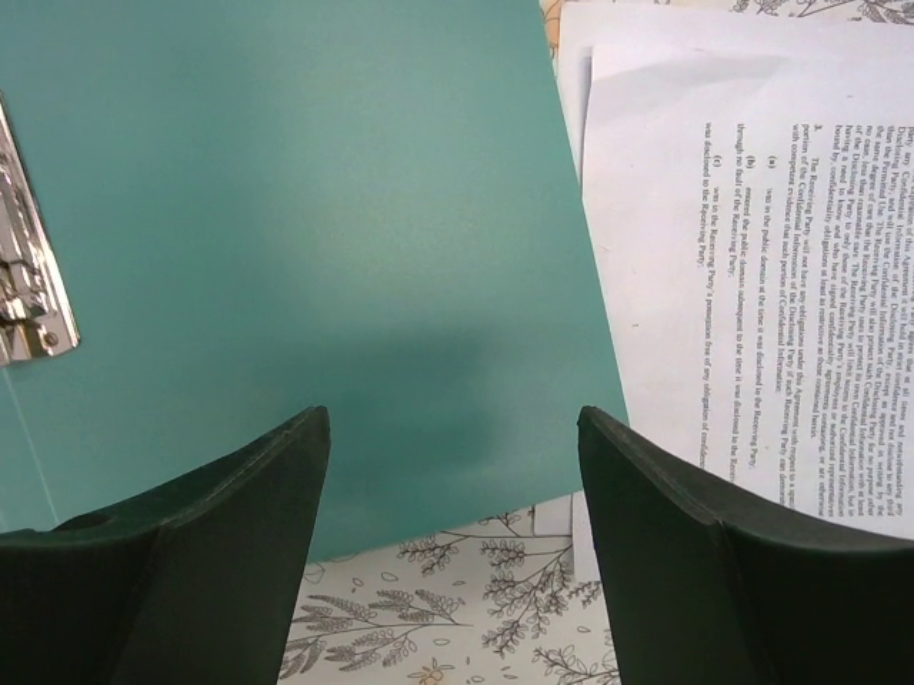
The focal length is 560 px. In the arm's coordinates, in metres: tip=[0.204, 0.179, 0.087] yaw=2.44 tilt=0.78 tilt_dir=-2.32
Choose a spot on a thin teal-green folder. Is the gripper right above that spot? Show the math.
Thin teal-green folder: pixel (309, 203)
Going straight down, the gripper lands at: (447, 379)
Offset right in the image ≈ -0.052 m
Offset up in the image ≈ 0.070 m
Image right, in the arm's axes = (cos(yaw), sin(yaw)) = (cos(2.44), sin(2.44)) = (-0.764, 0.645)
Image up, in the arm's axes = (-sin(yaw), cos(yaw)) = (-0.645, -0.764)
Move = offset right × image right + offset up × image up = -0.052 × (-0.764, 0.645) + 0.070 × (-0.645, -0.764) = (-0.005, -0.087) m
Goal = tip + move = (0.204, 0.179) + (-0.005, -0.087) = (0.199, 0.092) m
Length of the move = √((-0.005)² + (-0.087)²) = 0.087 m
Lined up (within 0.02 m)? 0.087 ≥ 0.02, so no
